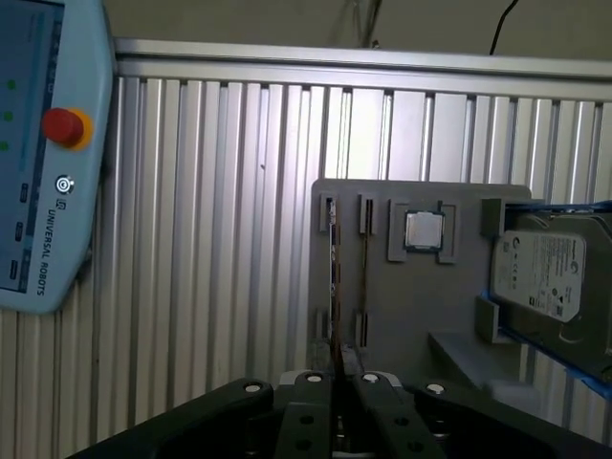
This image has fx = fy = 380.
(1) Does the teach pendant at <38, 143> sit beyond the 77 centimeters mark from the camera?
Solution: No.
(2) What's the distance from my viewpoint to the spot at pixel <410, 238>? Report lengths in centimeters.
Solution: ~34.6 centimeters.
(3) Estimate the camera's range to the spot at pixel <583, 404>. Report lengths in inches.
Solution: ~14.5 inches.
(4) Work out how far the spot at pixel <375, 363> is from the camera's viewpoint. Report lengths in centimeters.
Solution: ~36.4 centimeters.
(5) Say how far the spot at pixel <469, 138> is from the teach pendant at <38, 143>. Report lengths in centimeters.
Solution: ~39.6 centimeters.
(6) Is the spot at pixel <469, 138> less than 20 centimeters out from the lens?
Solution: No.
